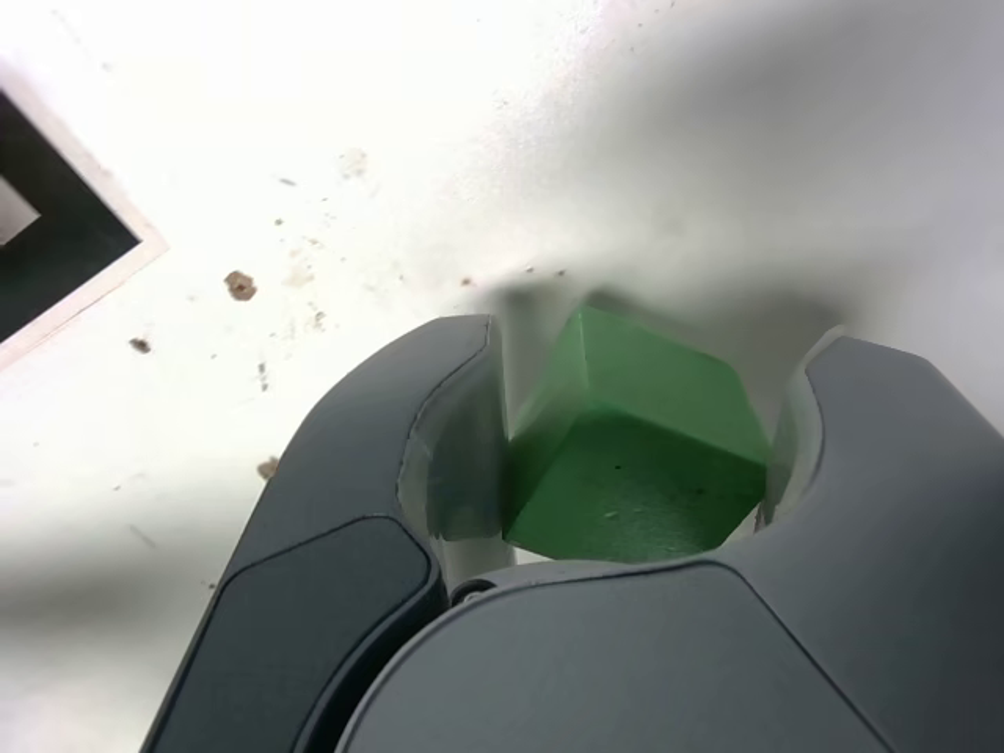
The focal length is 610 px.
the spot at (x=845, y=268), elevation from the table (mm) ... 0
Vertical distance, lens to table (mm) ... 148
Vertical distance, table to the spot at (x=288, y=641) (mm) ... 110
